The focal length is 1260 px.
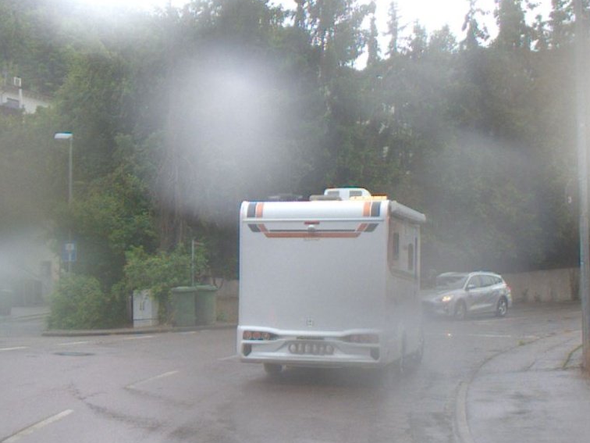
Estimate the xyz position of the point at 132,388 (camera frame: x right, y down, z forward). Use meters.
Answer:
(-2.22, 2.18, 17.12)

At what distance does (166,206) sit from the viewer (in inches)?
1496

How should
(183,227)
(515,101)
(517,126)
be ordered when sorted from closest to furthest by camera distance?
(183,227)
(517,126)
(515,101)

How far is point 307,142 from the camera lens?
39477 millimetres

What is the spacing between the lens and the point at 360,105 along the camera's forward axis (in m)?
43.7

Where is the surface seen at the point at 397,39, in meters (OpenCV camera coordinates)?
(3.87, -6.65, 49.67)

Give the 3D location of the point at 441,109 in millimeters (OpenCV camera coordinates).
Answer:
(5521, -4046, 49385)

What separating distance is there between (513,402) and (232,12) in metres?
26.8

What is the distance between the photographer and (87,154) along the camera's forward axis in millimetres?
57901

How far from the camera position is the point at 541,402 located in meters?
15.5

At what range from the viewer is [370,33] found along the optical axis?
44.4 metres

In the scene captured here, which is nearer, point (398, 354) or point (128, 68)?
point (398, 354)

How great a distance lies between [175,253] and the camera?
119 feet

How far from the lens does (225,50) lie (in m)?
41.0

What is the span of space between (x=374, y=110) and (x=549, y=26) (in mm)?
13268

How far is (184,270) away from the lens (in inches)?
1436

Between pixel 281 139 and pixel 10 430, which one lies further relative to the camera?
pixel 281 139

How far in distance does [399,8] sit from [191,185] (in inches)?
607

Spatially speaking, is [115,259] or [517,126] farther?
[517,126]

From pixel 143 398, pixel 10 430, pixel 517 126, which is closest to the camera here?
pixel 10 430

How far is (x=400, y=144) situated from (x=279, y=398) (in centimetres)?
3100

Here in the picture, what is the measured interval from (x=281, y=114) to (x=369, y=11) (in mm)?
5565

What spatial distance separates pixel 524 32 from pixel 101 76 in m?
19.4
